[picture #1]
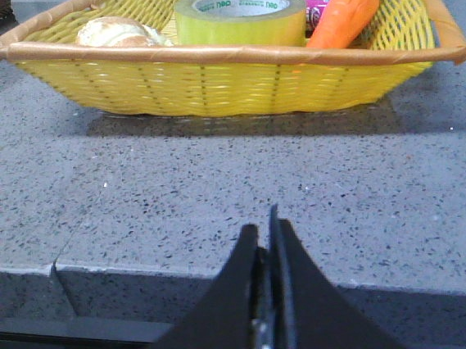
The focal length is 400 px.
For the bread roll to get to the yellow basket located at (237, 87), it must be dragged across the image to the right.
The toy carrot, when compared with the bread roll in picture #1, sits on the right.
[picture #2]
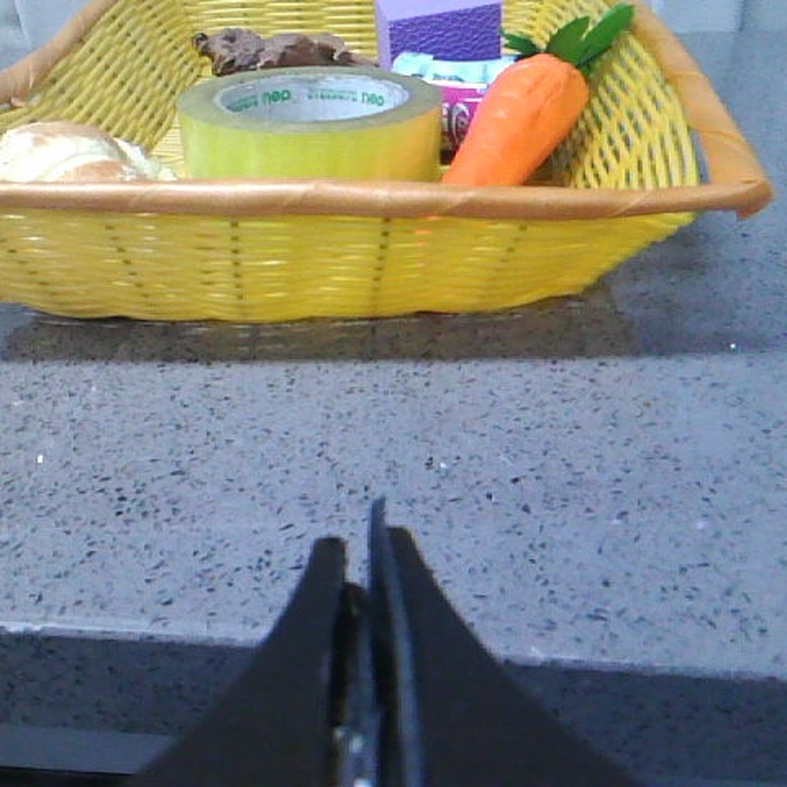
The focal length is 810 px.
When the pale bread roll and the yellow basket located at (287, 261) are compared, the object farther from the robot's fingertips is the pale bread roll.
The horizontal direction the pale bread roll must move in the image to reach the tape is right.
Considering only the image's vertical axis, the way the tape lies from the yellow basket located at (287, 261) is up.
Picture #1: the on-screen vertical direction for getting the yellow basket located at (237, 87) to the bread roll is up
